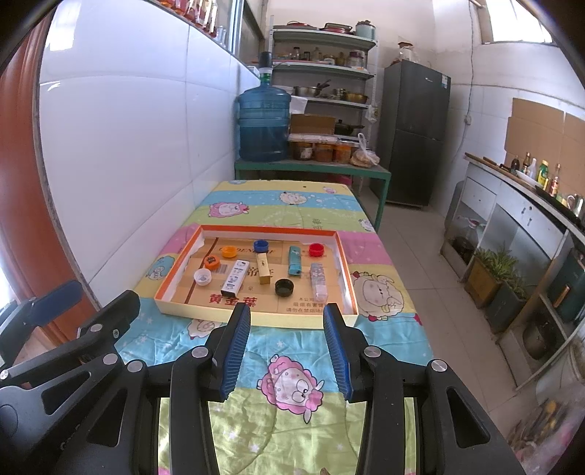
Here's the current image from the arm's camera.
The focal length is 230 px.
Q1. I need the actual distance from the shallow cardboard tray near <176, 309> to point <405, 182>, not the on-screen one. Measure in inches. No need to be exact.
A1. About 87 in.

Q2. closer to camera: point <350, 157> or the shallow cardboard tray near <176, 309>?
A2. The shallow cardboard tray near <176, 309>.

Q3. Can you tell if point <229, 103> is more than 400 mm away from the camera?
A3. Yes.

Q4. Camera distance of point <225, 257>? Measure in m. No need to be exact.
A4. About 0.43 m.

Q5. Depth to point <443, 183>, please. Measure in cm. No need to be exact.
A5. About 185 cm.

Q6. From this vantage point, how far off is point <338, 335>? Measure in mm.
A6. About 90 mm.

